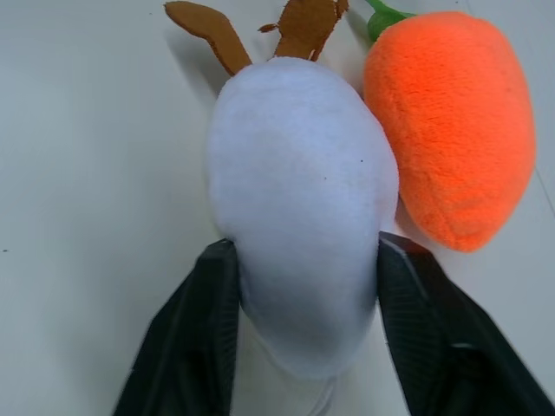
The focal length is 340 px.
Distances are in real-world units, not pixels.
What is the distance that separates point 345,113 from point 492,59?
72mm

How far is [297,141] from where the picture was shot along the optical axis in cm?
8.2

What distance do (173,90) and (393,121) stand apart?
0.08m

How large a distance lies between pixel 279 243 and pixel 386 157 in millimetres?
42

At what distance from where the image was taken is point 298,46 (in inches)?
5.00

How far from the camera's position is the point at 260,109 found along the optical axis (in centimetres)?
8.6

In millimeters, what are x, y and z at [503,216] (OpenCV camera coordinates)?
(87, 3, 128)

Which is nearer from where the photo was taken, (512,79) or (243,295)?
(243,295)

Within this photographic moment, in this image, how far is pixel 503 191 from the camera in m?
0.12

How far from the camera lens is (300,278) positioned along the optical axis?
81 mm

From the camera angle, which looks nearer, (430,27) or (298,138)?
(298,138)

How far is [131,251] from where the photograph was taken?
0.341 feet

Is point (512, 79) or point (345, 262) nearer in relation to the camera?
point (345, 262)

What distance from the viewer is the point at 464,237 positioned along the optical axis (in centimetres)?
12.9

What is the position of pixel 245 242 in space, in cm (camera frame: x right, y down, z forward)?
(-0.7, 0.8, 8.4)

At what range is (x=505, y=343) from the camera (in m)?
0.06

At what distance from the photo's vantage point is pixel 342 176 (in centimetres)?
8.1

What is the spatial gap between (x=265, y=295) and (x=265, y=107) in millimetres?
47

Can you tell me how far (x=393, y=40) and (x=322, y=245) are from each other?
0.09 metres

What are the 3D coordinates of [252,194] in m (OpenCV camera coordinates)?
(-0.005, -0.003, 0.083)
